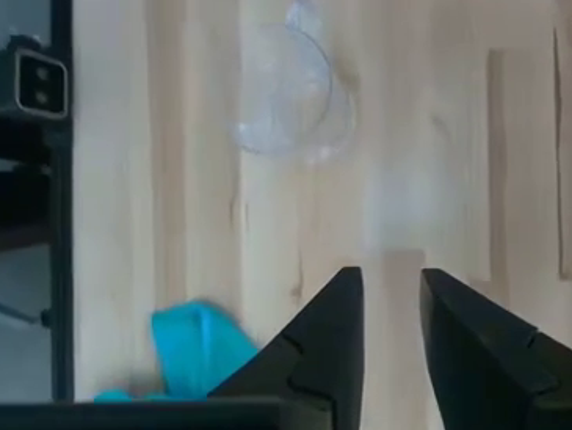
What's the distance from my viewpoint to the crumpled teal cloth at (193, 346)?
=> 38.9 centimetres
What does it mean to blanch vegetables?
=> Boil briefly, then cool quickly
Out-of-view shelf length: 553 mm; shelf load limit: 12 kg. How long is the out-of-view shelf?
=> 553 mm
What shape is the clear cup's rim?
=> Round, like a circle
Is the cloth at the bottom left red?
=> No, the cloth at the bottom left is teal, not red.
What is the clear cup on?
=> The clear cup is on a light wooden surface.
